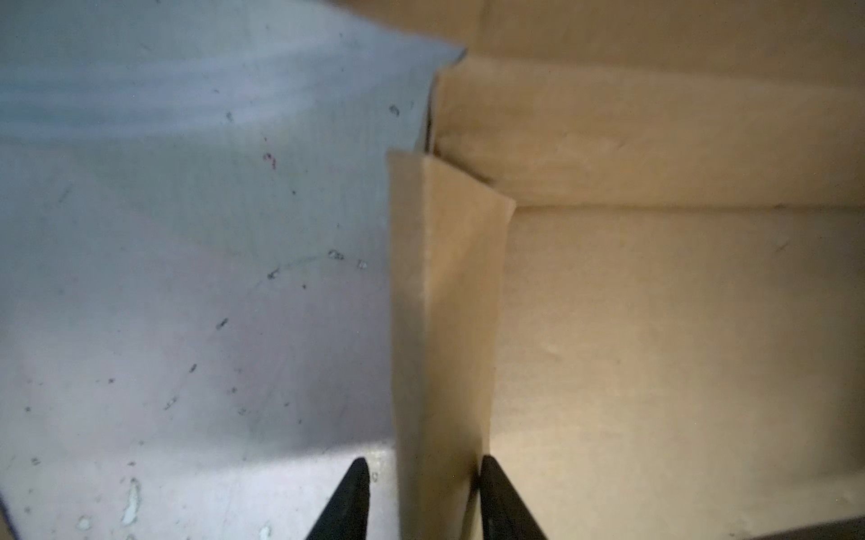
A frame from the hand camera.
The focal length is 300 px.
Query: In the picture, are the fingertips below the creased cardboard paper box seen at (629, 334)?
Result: yes
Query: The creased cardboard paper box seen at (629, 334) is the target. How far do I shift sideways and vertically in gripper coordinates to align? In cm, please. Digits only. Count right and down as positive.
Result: (8.2, -2.2)
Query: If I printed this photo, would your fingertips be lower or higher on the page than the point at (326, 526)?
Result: higher
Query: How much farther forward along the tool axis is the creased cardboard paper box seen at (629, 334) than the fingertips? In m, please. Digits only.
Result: 0.036
